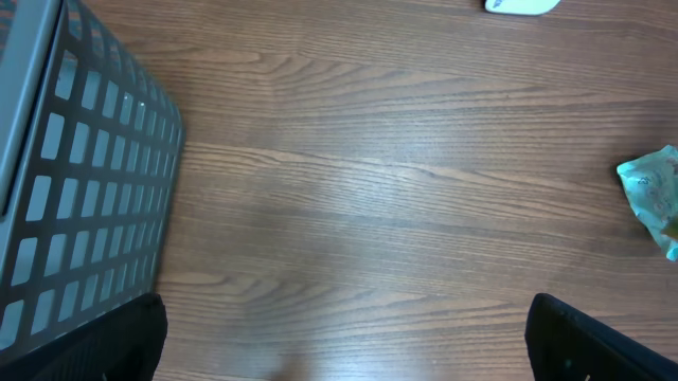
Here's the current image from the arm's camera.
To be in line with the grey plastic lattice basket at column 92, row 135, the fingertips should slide 6.6 inches to the left.
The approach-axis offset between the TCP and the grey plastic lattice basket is 6.0 inches.
